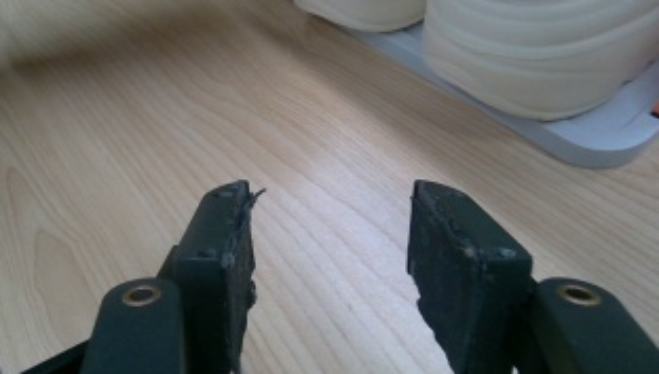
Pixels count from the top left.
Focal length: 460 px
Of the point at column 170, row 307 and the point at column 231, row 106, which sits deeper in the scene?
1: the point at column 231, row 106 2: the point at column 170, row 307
1
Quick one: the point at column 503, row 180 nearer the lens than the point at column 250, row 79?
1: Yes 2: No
1
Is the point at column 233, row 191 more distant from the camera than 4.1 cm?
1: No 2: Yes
2
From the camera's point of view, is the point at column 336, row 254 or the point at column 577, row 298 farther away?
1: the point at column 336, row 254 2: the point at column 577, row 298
1
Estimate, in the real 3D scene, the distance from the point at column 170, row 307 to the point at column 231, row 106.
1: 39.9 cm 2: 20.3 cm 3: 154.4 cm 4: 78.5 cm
2
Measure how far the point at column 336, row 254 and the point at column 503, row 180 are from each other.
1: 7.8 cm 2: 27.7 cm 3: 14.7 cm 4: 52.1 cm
1
